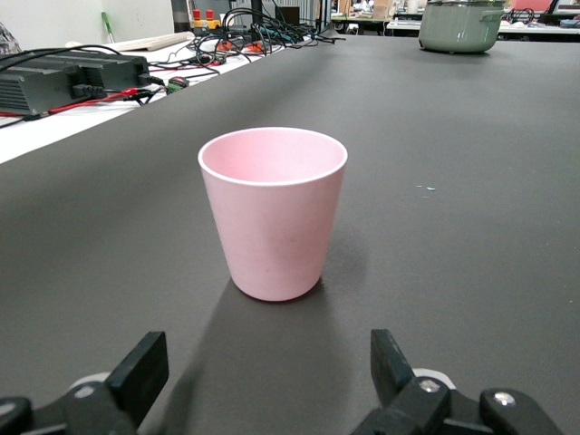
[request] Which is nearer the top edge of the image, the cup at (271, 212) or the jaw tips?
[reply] The cup at (271, 212).
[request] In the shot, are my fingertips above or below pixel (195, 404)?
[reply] Above.
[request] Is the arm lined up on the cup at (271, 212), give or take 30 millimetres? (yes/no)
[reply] No.
